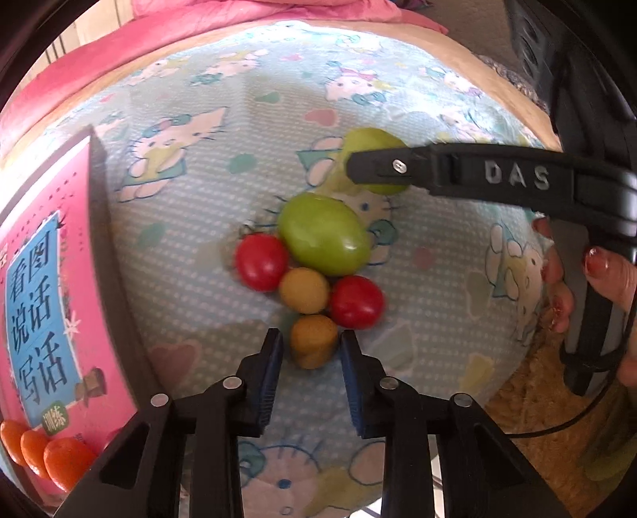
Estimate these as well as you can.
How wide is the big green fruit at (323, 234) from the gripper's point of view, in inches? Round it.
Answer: 2in
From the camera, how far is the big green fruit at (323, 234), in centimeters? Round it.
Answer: 12cm
